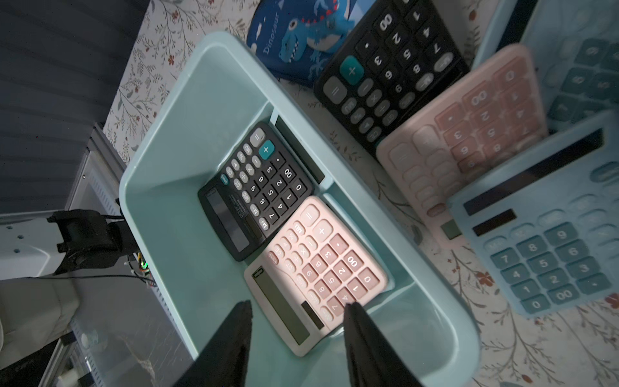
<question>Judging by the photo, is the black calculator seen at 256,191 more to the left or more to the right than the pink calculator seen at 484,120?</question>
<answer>left</answer>
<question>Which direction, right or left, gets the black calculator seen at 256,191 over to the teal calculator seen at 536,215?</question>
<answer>right</answer>
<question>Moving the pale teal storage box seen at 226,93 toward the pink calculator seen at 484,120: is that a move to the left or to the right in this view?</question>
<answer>right</answer>
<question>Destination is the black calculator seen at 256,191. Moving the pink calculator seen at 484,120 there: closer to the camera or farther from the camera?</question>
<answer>farther</answer>
